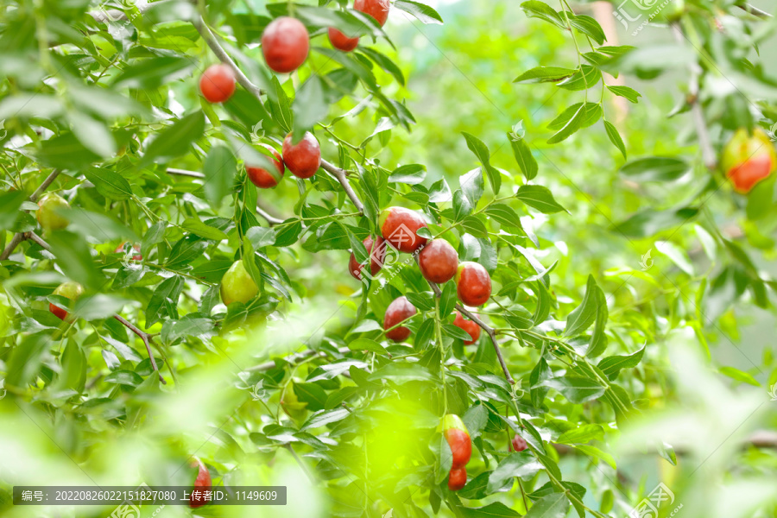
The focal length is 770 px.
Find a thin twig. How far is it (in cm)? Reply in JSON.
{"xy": [698, 107], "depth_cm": 38.8}
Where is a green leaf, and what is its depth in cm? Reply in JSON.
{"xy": [654, 221], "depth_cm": 39.2}
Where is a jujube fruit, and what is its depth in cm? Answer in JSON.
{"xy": [457, 440], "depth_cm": 52.9}
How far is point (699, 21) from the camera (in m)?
0.38
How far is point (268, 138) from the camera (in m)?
0.64
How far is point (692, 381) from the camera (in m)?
0.35
